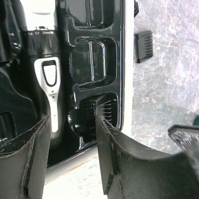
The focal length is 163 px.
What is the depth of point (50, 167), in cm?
16.2
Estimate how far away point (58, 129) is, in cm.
17.2
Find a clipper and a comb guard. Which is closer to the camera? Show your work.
Clipper: pixel (46, 70), depth: about 14.3 cm
Comb guard: pixel (144, 46), depth: about 27.8 cm
Depths: 14.3 < 27.8
Closer: clipper
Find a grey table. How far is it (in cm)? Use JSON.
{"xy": [172, 95], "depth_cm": 39.6}
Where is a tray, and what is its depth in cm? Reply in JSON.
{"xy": [121, 83], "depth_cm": 19.3}
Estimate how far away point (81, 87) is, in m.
0.172
